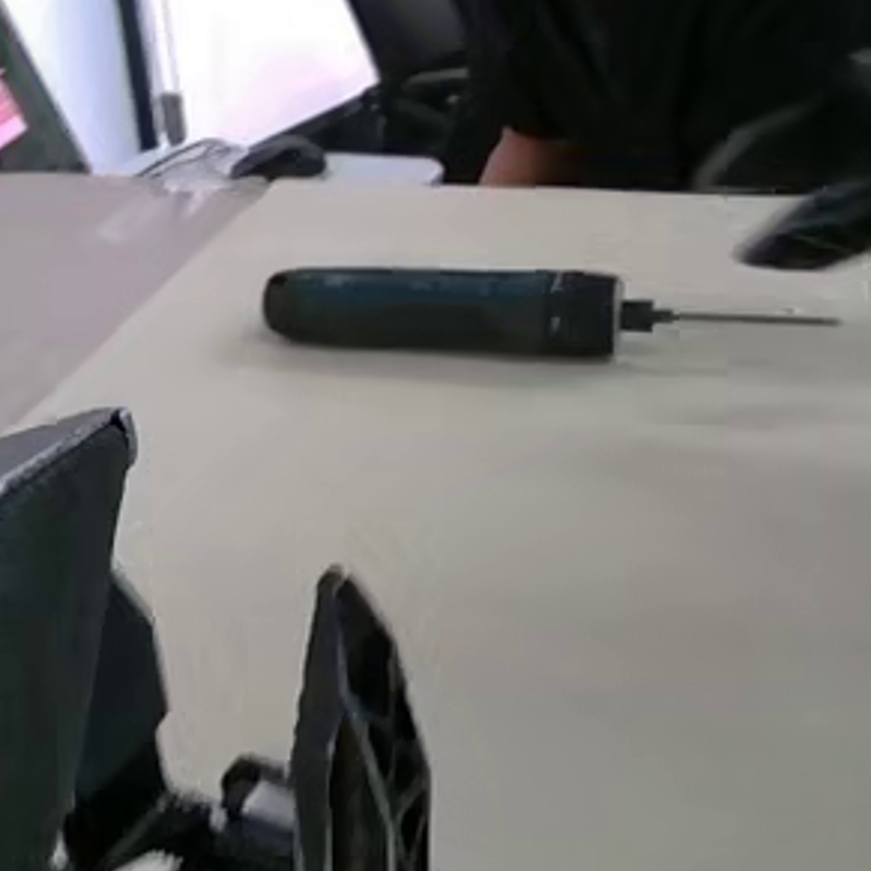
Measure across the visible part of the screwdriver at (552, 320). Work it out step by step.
True size ~ 4.0 cm
Opposite edges: (552, 270), (552, 354)
Apparent size = 354 - 270 = 84 px
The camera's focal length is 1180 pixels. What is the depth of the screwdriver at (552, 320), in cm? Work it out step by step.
Distance = focal length * true size / apparent size = 1180 * 4.0 / 84 = 56.2 cm
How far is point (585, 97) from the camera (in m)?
0.93
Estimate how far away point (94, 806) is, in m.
0.22
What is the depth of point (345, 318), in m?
0.57
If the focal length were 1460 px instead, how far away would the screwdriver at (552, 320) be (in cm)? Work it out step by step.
Distance = focal length * true size / apparent size = 1460 * 4.0 / 84 = 69.5 cm
